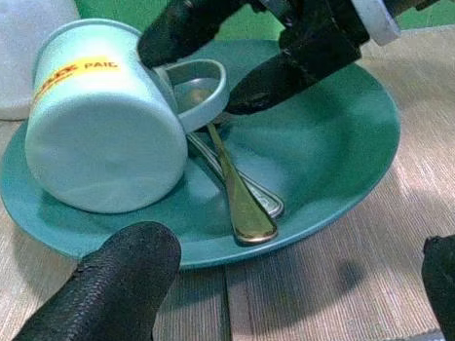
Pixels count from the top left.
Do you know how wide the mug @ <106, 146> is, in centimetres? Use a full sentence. The span of the mug @ <106, 146> from edge to edge is 7.3 cm.
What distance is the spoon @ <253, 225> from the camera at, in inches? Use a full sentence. The spoon @ <253, 225> appears at a camera distance of 7.0 in.
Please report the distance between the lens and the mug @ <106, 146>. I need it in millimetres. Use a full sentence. The estimated depth of the mug @ <106, 146> from the camera is 176 mm.
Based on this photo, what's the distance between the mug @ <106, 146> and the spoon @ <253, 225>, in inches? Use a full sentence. A string stretched from the mug @ <106, 146> to the spoon @ <253, 225> would measure 2.9 in.
